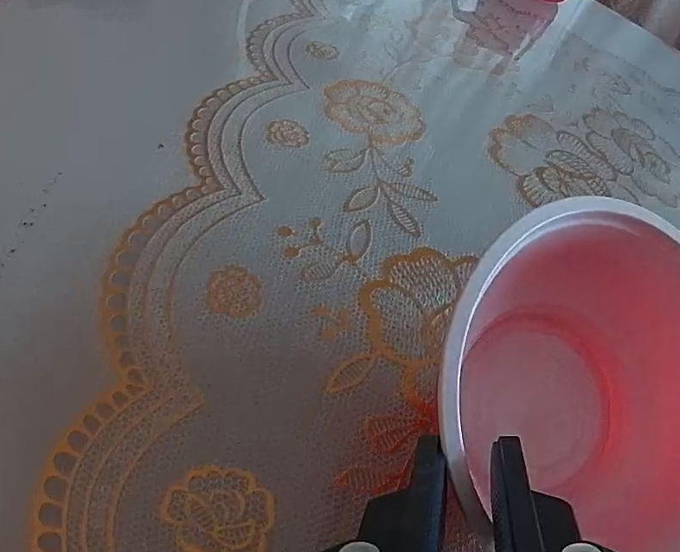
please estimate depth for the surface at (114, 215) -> Around 19.2 cm.
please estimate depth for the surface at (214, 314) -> Around 18.0 cm.
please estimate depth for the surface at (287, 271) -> Around 19.8 cm.
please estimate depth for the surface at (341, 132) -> Around 25.6 cm.
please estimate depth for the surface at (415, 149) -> Around 26.5 cm.
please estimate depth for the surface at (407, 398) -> Around 17.9 cm.
